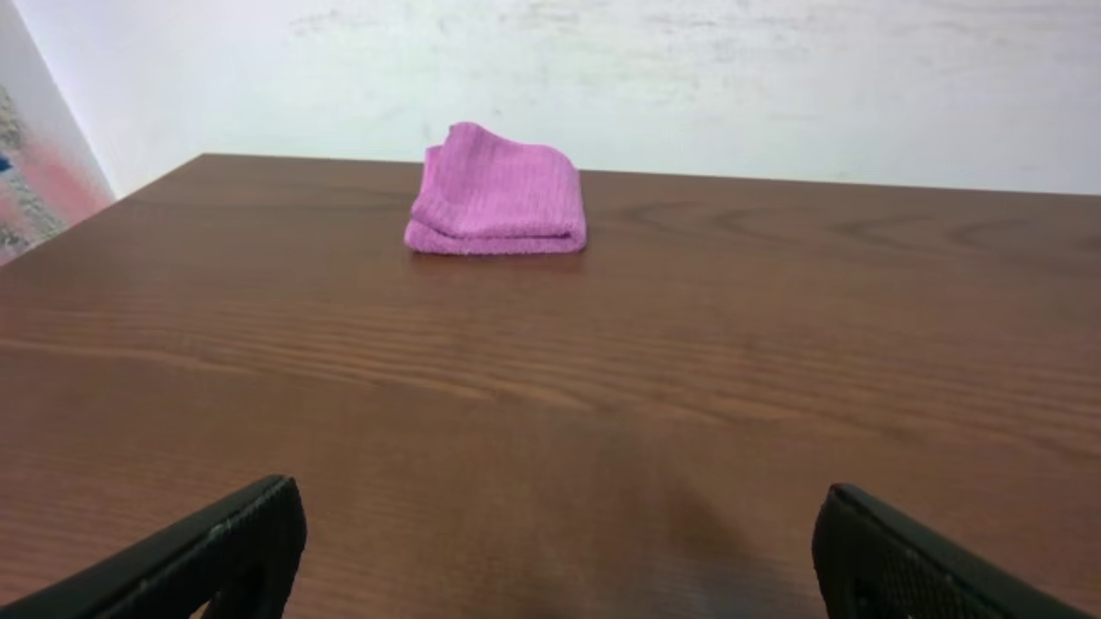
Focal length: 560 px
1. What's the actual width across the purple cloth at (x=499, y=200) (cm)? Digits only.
13.5
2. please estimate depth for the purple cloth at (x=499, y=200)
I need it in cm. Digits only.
48.4
